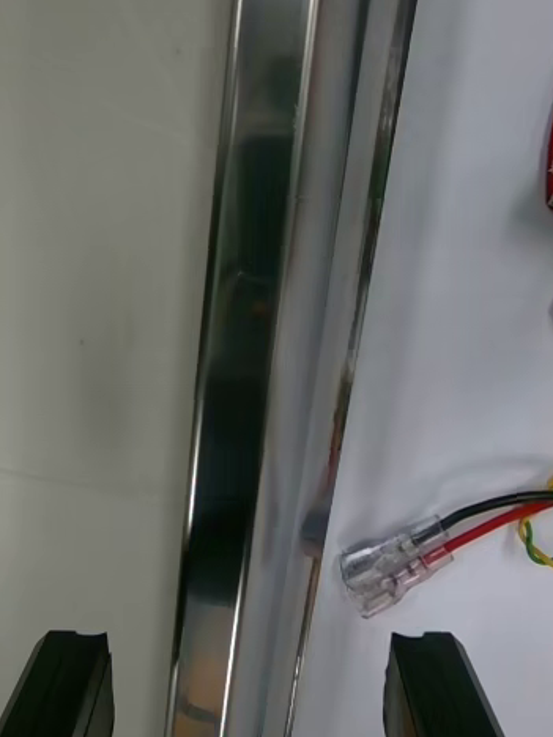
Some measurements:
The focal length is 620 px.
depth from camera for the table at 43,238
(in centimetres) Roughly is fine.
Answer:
Around 12 centimetres.
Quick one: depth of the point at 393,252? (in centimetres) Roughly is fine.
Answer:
Around 11 centimetres.
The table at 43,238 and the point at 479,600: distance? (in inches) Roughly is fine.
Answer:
Around 4 inches.
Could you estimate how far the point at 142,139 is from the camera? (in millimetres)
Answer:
Around 111 millimetres.
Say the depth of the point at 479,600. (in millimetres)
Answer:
Around 129 millimetres.
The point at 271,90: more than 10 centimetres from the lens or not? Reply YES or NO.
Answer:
NO.
